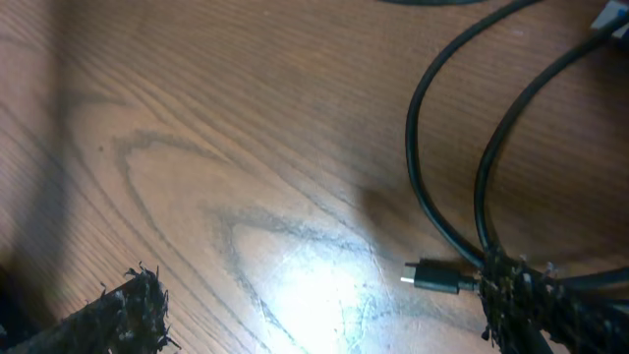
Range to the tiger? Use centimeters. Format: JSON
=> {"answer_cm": null}
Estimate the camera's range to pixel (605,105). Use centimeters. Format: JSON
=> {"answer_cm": 13.9}
